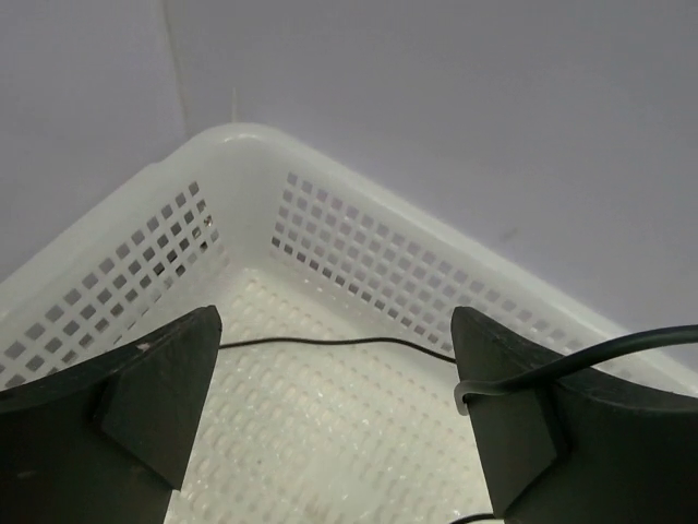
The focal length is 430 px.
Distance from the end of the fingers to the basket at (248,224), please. about 15.4 cm
